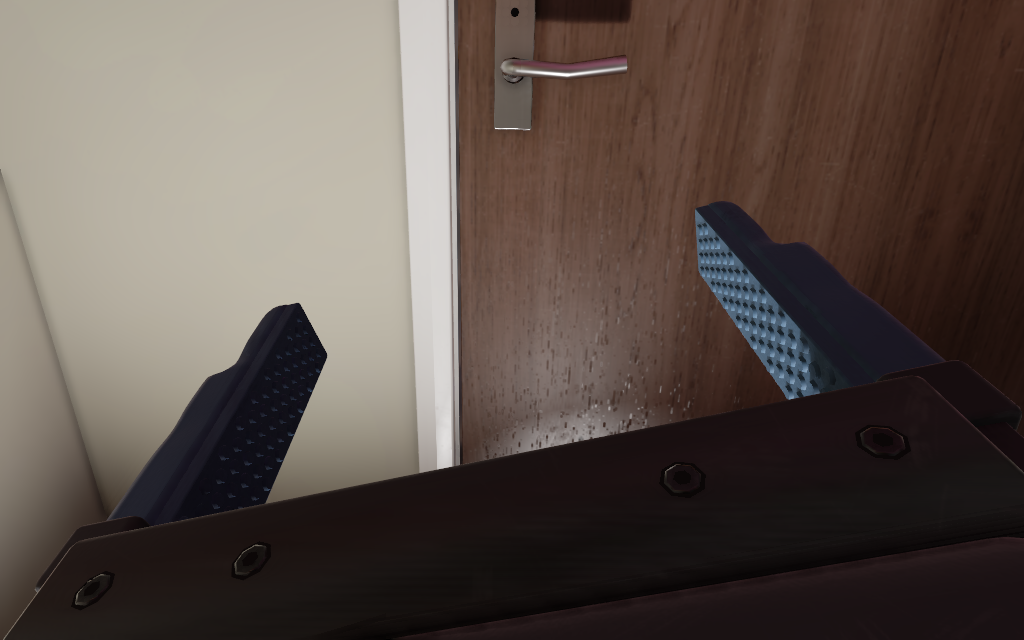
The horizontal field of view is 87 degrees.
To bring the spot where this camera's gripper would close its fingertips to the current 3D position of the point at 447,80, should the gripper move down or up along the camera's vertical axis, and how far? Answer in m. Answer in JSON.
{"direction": "up", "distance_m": 0.251}

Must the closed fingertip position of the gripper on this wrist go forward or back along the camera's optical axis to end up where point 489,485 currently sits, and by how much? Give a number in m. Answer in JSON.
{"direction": "back", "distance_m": 0.089}

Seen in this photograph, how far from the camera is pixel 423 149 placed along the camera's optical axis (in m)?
0.609

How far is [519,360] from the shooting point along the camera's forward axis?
0.704 m

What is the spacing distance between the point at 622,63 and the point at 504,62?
0.374 feet

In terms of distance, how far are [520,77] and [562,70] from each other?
0.072 meters

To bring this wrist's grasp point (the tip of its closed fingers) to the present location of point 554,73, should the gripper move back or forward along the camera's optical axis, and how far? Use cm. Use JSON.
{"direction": "forward", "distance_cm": 36.7}

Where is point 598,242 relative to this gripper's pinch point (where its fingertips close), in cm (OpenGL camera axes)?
(10.6, 8.2, -48.4)

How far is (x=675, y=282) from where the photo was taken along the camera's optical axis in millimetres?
641

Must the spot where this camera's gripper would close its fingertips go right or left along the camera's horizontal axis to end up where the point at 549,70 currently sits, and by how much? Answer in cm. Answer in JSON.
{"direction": "right", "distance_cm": 4.0}

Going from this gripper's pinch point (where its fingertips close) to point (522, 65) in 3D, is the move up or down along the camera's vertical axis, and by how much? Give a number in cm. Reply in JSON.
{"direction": "up", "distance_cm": 23.7}

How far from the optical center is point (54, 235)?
2.382ft

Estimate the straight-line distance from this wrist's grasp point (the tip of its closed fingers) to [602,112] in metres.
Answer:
0.495

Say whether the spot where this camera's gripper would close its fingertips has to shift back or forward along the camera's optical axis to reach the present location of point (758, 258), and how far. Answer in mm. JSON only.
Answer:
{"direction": "back", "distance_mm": 38}

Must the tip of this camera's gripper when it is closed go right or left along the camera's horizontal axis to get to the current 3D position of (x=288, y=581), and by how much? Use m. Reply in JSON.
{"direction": "left", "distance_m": 0.021}

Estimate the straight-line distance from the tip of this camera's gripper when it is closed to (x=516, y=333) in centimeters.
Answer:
53.9

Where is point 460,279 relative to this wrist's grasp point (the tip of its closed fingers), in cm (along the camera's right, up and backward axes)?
(-6.2, 4.2, -53.8)

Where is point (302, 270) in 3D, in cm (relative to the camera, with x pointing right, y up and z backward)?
(-27.1, 6.4, -69.7)

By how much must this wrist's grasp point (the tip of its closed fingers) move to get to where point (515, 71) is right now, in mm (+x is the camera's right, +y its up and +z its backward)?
(7, 233, -372)
